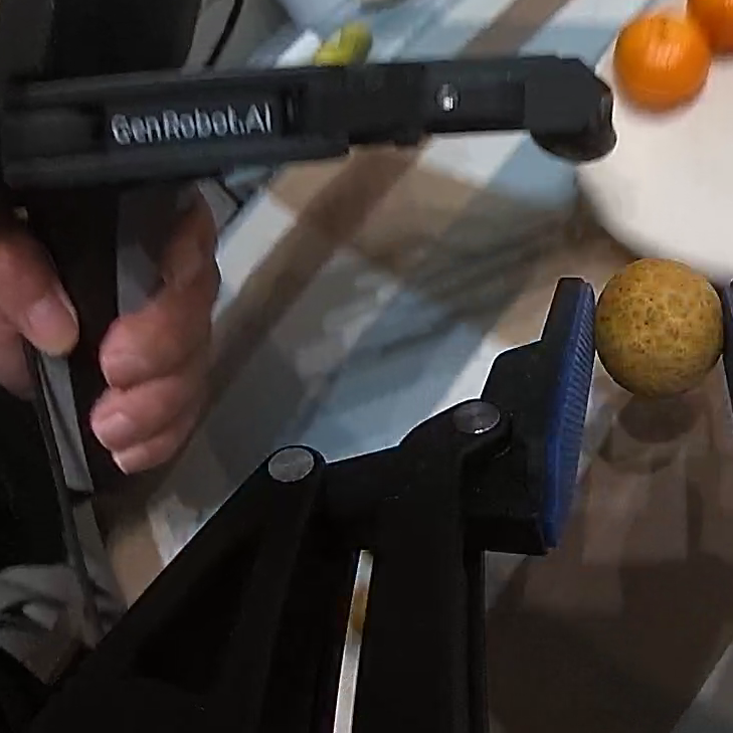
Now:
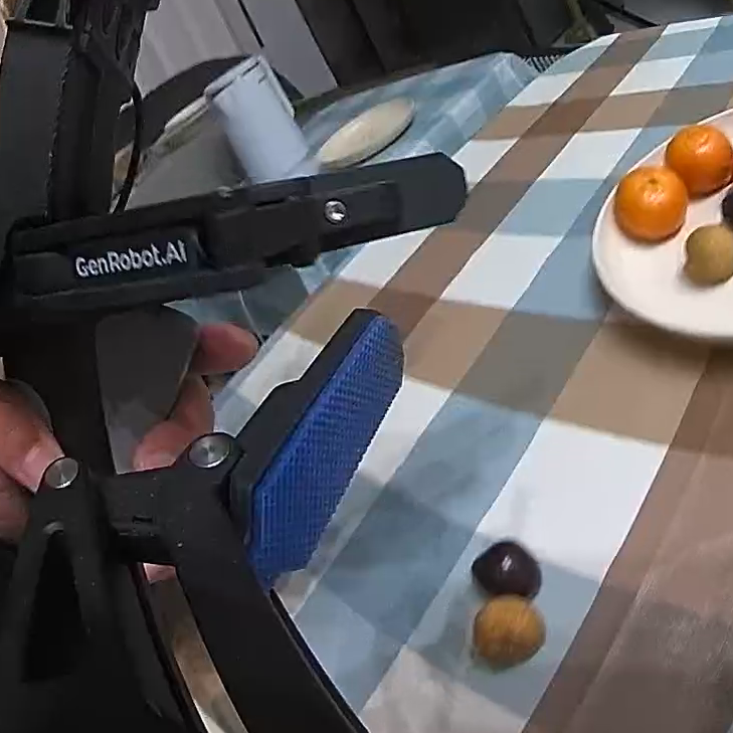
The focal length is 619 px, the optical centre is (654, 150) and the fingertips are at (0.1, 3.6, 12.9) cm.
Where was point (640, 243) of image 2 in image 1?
[641, 112]
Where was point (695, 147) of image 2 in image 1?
out of view
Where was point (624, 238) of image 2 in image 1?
[623, 103]
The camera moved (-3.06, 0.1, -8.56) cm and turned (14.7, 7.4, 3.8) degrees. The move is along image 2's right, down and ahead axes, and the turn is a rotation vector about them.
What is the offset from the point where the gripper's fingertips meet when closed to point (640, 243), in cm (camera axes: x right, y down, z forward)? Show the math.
Same point in image 1: (641, 112)
Lens distortion: small
Corrected for the turn = (641, 112) rotated by (-14.7, -7.4, -3.8) degrees = (562, 277)
Disparity in x = 562 - 640 = -78 px
Pixels from centre = 562 - 654 = -92 px
Depth = (focal length * move right - pixels from centre * move ahead) / disparity = (619 * (-3.06) - (-92) * (-8.56)) / (-78) = (-1894.14 - 787.52) / (-78) = -2681.66 / (-78) = 34.4 cm
Right of the camera = (x - centre x) * depth / focal length = (640 - 654) * 34.4 / 619 = -0.8 cm
Down from the camera = (y - centre y) * depth / focal length = (243 - 150) * 34.4 / 619 = 5.2 cm
From the fingertips = (right, down, depth) - fingertips = (-0.8, 5.2, 34.4) - (0.1, 3.6, 12.9) = (-0.9, 1.6, 21.5) cm
If I closed now, would that point be between the fingertips? no
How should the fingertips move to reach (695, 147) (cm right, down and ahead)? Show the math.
Same point in image 1: out of view, so can't triangulate
Depth by eye: about 36.6 cm
Right of the camera = (x - centre x) * depth / focal length = (695 - 654) * 36.6 / 619 = 2.4 cm
Down from the camera = (y - centre y) * depth / focal length = (147 - 150) * 36.6 / 619 = -0.2 cm
From the fingertips = (right, down, depth) - fingertips = (2.4, -0.2, 36.6) - (0.1, 3.6, 12.9) = (2.3, -3.8, 23.7) cm
If I closed now, would that point be between the fingertips? no
